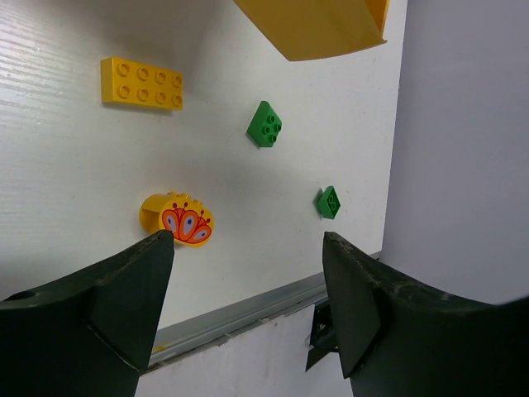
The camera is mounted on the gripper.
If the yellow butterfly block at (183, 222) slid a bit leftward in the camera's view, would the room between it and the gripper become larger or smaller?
Larger.
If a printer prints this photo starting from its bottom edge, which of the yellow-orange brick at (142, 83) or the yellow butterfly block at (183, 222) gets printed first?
The yellow butterfly block.
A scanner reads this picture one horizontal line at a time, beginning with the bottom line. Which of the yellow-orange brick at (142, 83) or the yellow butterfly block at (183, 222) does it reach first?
The yellow butterfly block.
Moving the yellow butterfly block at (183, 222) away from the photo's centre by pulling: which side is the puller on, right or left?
Left.
